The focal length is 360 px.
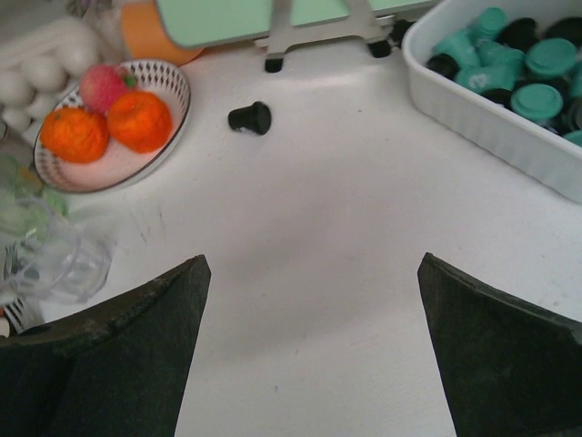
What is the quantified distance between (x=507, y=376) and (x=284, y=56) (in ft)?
1.475

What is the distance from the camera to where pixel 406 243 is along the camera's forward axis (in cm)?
30.7

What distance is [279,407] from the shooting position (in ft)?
0.885

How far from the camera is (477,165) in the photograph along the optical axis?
0.325 meters

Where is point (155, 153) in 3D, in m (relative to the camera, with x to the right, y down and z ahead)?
(-0.159, -0.078, 0.413)

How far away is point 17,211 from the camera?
0.340m

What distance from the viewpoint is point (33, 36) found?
0.431 metres

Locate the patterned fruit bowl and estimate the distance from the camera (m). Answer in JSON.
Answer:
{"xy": [173, 86], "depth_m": 0.450}

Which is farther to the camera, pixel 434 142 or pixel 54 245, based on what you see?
pixel 434 142

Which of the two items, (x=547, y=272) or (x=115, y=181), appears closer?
(x=547, y=272)

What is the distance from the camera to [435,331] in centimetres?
12.2

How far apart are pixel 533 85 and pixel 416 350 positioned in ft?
0.799

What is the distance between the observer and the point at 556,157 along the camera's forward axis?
0.264 metres

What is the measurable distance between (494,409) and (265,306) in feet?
0.770

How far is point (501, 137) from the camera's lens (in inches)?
11.60

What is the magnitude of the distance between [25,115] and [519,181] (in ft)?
1.903

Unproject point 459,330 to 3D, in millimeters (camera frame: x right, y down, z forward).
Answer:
(51, 33, 106)

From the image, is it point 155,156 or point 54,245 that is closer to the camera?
point 54,245
